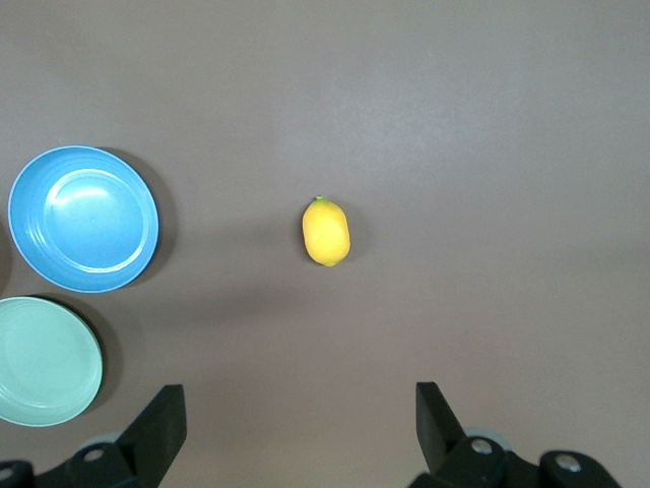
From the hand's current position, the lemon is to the right.
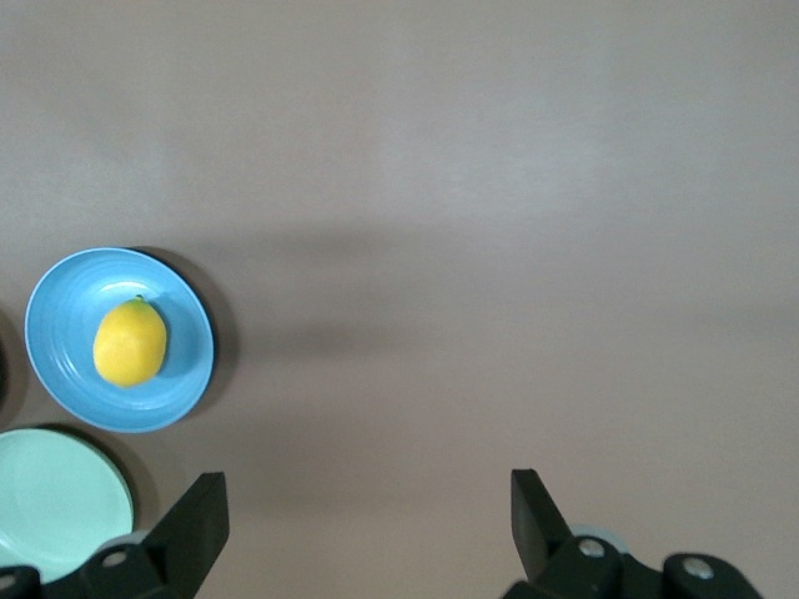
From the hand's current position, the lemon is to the left.
